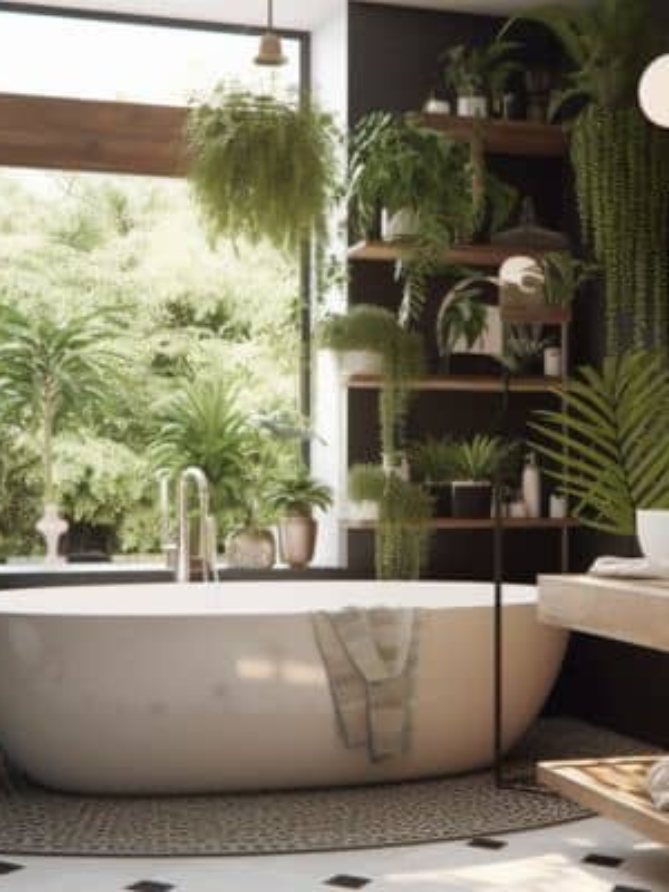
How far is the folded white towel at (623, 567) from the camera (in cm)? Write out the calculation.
Edge pixels: (587, 572), (658, 576)
Physical size ~ 17.4 cm
Apparent size = sqrt((658 - 587)**2 + (576 - 572)**2) = 71 px
Focal length ~ 1420 px
Depth = focal length * physical size / apparent size = 1420 * 17.4 / 71 = 348.0 cm
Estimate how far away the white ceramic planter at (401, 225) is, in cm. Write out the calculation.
Edge pixels: (380, 225), (417, 225)
Physical size ~ 13.1 cm
Apparent size = 417 - 380 = 37 px
Depth = focal length * physical size / apparent size = 1420 * 13.1 / 37 = 502.8 cm
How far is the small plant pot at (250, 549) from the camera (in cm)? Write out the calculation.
Edge pixels: (225, 549), (275, 549)
Physical size ~ 18.2 cm
Apparent size = 275 - 225 = 50 px
Depth = focal length * physical size / apparent size = 1420 * 18.2 / 50 = 516.9 cm
